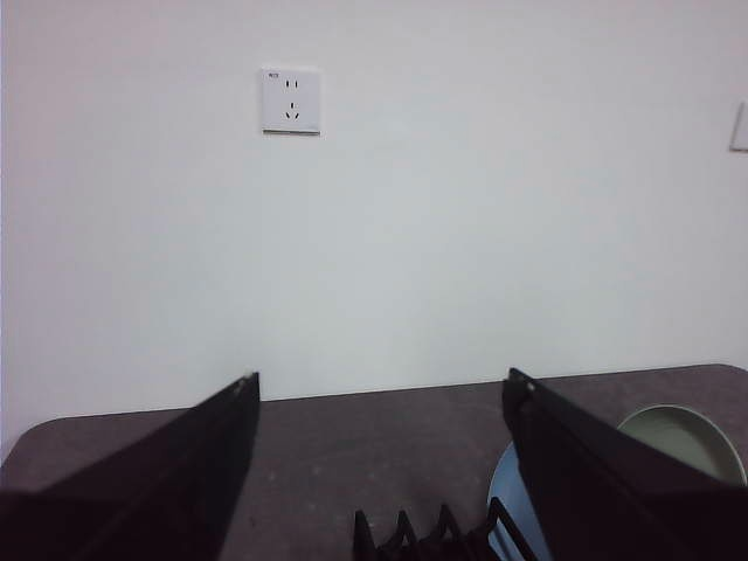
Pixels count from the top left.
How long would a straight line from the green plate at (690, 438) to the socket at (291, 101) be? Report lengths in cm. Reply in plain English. It's about 70.9 centimetres.
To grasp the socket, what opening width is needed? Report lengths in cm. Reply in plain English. 8.9 centimetres or so.
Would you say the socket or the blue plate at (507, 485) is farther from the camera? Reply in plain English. The socket, it's more distant.
